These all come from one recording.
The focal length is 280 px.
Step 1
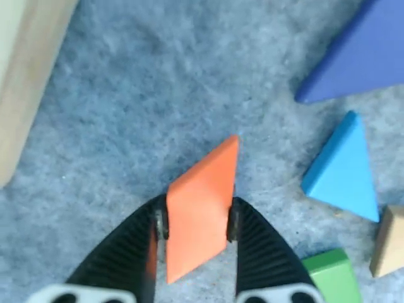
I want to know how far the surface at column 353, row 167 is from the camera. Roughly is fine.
0.10 meters
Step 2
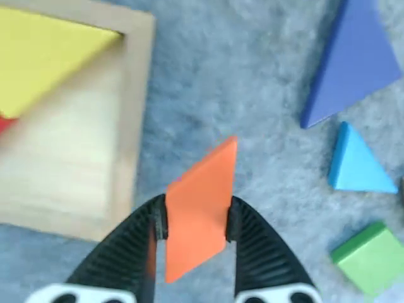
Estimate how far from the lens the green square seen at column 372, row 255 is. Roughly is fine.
0.16 meters
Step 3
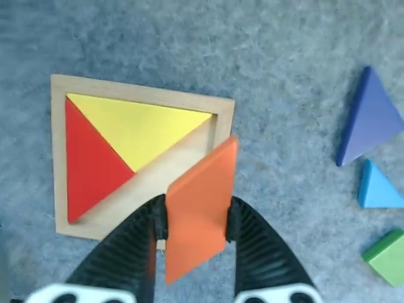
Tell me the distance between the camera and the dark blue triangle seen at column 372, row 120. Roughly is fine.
0.18 meters
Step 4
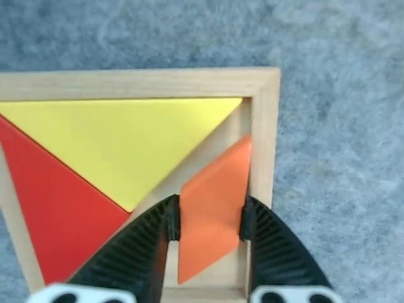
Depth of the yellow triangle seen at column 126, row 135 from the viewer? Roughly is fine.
0.11 meters
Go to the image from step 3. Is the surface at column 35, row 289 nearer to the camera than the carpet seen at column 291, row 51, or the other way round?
the carpet seen at column 291, row 51
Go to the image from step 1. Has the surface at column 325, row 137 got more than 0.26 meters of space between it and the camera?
no
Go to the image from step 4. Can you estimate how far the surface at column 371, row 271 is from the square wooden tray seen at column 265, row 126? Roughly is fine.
0.10 meters
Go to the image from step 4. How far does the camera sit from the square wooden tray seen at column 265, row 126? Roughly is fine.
0.11 meters
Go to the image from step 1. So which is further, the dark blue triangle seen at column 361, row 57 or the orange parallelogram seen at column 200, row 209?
the orange parallelogram
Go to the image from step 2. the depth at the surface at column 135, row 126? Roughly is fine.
0.14 meters
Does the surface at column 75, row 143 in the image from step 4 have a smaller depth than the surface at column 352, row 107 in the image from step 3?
yes
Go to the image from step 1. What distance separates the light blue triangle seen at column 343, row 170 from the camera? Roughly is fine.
0.10 meters
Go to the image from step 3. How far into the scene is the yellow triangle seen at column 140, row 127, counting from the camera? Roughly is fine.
0.19 meters
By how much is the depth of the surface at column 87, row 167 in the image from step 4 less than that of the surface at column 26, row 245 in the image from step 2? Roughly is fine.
0.05 meters
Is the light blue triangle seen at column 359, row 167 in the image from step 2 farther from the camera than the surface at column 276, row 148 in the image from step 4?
yes
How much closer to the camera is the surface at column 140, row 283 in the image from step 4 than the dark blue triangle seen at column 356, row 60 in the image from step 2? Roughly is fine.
0.04 meters
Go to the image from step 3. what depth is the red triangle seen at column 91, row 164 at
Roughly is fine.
0.20 meters
